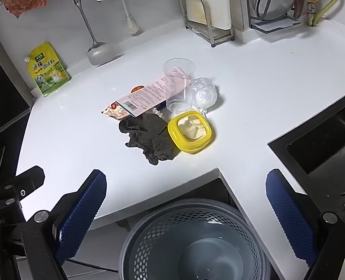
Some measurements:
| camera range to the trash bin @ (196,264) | 53.0 cm |
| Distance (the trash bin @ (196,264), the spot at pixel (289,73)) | 56.4 cm |
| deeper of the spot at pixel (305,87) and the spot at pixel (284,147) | the spot at pixel (305,87) |
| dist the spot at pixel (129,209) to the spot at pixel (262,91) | 35.6 cm |
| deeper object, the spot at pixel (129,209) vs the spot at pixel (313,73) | the spot at pixel (313,73) |
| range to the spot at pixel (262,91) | 41.6 cm |
